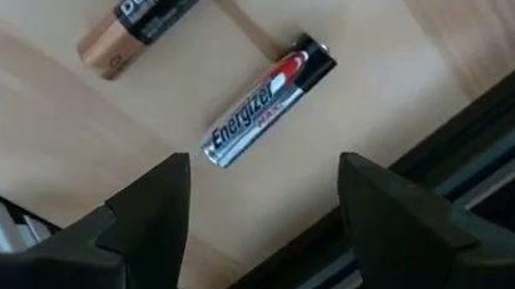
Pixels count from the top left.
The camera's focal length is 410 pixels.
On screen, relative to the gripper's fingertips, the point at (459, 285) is lower.
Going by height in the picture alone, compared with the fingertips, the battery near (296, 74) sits higher.
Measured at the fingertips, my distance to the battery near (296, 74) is 1.2 in.
